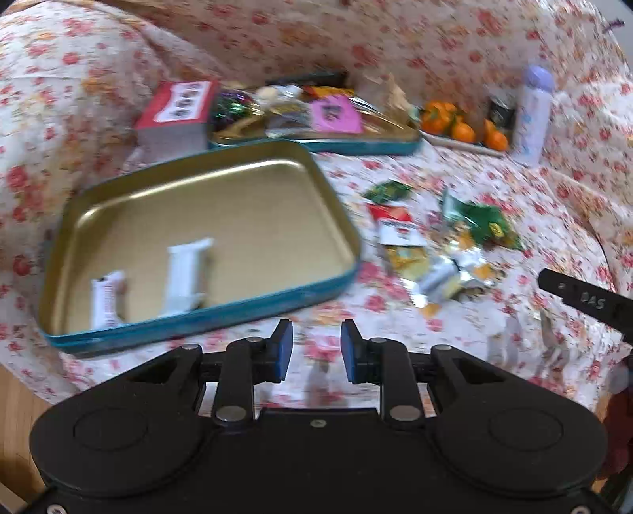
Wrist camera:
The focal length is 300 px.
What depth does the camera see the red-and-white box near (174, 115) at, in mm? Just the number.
323
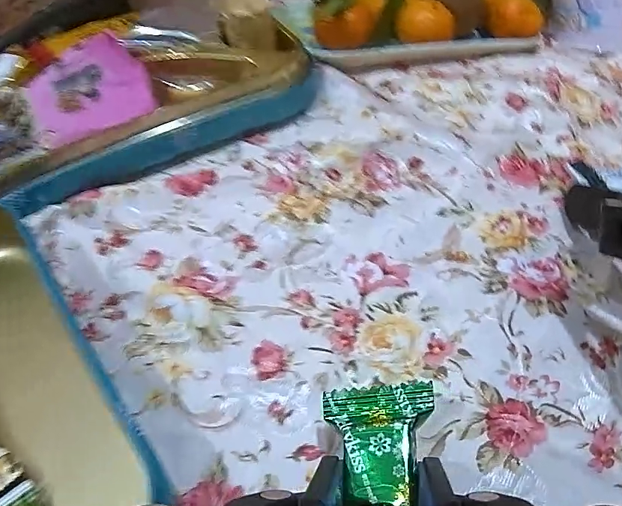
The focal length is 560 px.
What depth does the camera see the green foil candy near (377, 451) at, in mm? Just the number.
143
